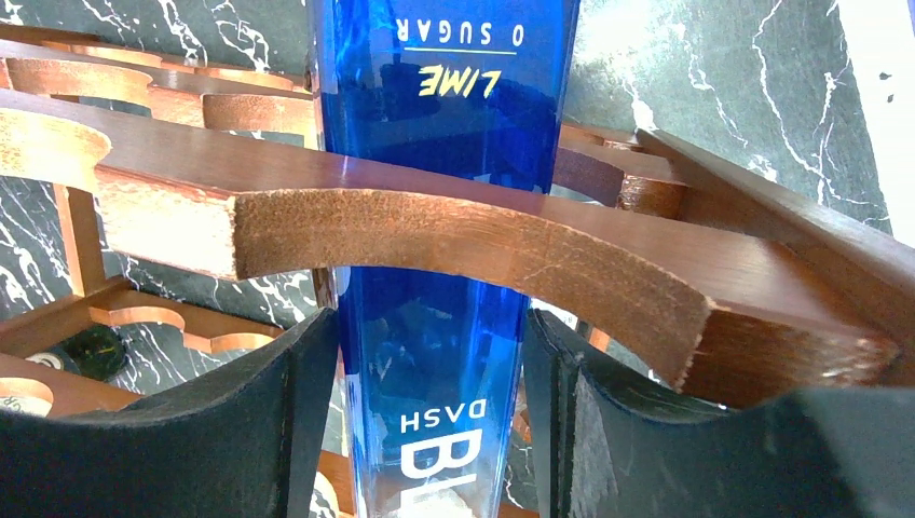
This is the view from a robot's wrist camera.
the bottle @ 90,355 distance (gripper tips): 43.7cm
